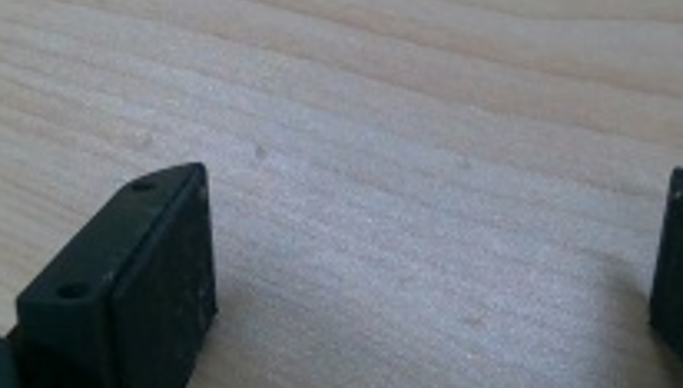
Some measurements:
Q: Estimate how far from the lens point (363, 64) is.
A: 5.0in
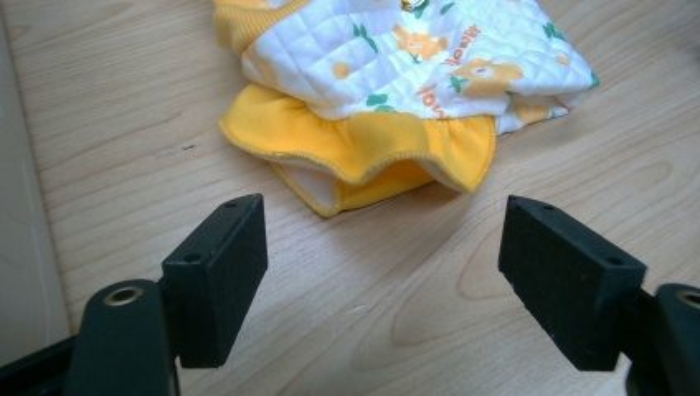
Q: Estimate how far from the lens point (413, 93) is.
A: 5.8in
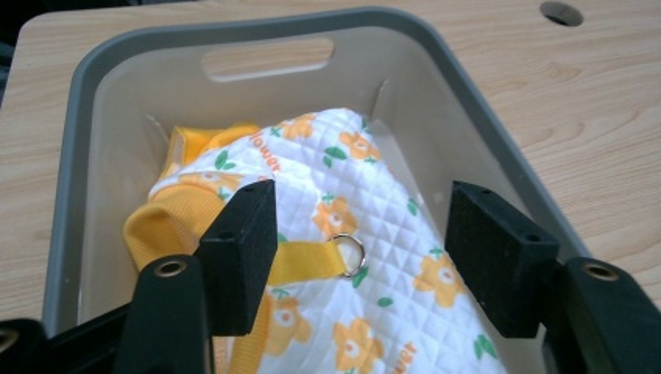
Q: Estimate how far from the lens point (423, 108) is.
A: 8.6in
